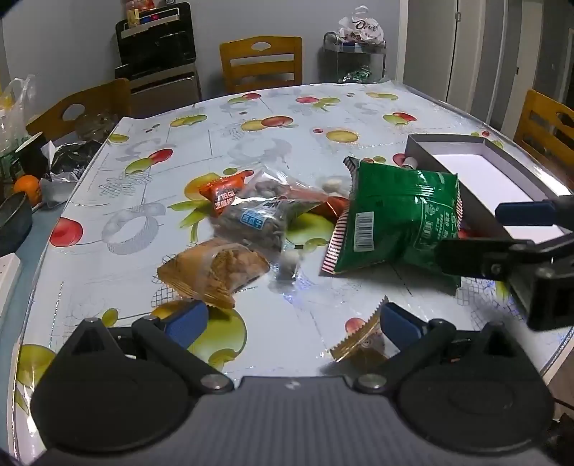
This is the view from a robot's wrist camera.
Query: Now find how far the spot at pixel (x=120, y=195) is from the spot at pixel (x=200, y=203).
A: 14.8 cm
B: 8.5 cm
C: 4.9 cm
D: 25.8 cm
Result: A: 14.8 cm
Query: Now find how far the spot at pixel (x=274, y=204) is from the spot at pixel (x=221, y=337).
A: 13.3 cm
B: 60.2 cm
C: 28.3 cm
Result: A: 13.3 cm
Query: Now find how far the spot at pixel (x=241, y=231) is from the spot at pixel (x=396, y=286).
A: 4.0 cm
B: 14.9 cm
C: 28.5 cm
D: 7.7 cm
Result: B: 14.9 cm
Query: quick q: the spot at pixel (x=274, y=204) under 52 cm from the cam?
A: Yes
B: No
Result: A: Yes
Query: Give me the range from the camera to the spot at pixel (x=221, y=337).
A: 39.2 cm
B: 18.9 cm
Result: B: 18.9 cm
